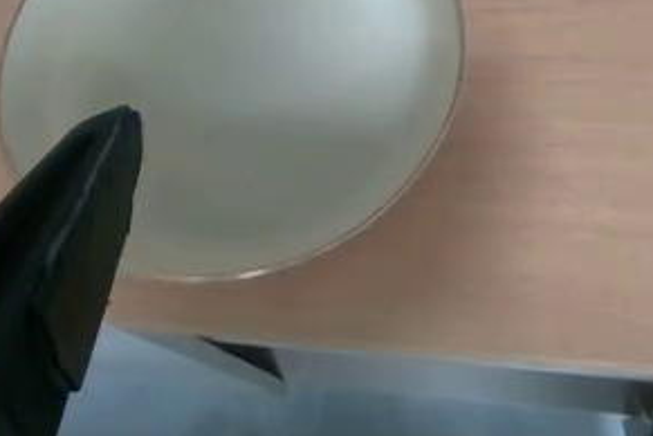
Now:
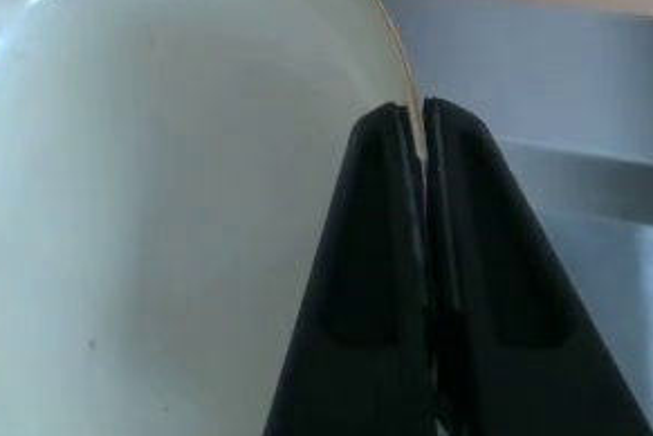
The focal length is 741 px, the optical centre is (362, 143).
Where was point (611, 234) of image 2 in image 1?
[578, 418]
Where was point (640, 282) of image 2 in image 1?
out of view
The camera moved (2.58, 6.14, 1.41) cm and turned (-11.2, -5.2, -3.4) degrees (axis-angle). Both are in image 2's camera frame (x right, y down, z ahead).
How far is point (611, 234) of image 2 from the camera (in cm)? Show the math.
Match in image 1: (578, 418)
Lens distortion: small
Corrected for the turn = (578, 418) rotated by (11.2, 5.2, 3.4) degrees = (627, 282)
Parallax in y = 282 - 234 = 48 px
Pixels from centre = 282 - 143 = 139 px
Depth = (focal length * move down - pixels from centre * move ahead) / parallax = (741 * 6.14 - 139 * 1.41) / 48 = (4549.74 - 195.99) / 48 = 4353.75 / 48 = 90.7 cm
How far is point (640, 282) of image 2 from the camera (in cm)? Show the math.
Match in image 1: out of view, so can't triangulate
Depth by eye: about 88.4 cm
